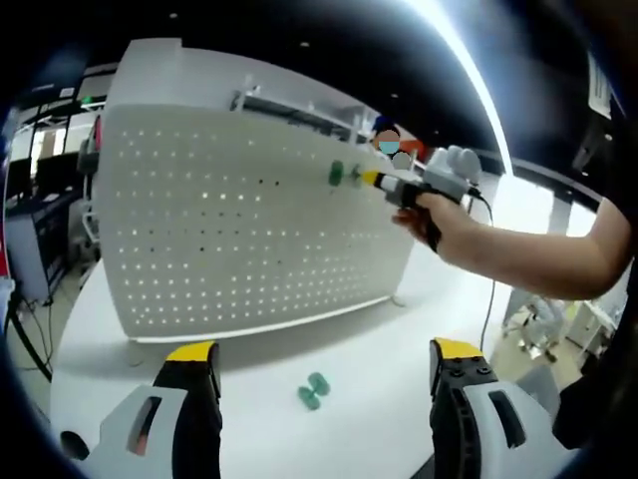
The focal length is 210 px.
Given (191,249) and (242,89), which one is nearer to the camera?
(191,249)

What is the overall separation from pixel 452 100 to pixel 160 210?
3.667 meters

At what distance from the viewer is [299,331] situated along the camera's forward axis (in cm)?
41.3

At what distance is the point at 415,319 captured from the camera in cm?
53.6

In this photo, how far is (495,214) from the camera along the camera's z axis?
3.608 m

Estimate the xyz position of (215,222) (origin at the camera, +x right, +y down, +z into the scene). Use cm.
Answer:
(-14.8, -3.1, 26.6)

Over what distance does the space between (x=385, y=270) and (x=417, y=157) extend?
4284 millimetres

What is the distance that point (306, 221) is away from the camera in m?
0.351

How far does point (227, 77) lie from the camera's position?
182.9 cm

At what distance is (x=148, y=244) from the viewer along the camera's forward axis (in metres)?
0.216

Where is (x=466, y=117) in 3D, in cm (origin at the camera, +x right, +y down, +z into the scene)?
(243.9, -216.2, 250.4)

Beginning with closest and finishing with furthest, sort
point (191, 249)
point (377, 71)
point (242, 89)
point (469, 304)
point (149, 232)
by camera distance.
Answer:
point (149, 232), point (191, 249), point (469, 304), point (242, 89), point (377, 71)

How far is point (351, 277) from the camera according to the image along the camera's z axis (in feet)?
1.570

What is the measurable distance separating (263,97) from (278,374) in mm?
2333

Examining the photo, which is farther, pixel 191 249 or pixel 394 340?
pixel 394 340

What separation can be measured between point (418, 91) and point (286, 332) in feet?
11.391

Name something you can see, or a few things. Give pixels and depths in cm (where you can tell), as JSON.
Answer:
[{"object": "white pegboard mounting plate", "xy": [249, 230], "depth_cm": 30.0}, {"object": "white table", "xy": [399, 329], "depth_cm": 48.0}, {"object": "cable", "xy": [490, 301]}, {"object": "loose green hook", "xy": [313, 390], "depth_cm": 28.0}]

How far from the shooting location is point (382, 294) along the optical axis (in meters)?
0.594
